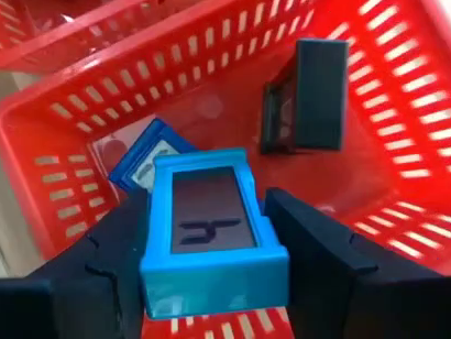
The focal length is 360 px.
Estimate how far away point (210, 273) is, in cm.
7.5
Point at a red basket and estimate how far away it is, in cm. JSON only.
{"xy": [420, 183], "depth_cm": 15.0}
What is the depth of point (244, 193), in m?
0.107
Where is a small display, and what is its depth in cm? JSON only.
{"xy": [210, 218], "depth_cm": 9.5}
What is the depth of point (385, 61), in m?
0.142
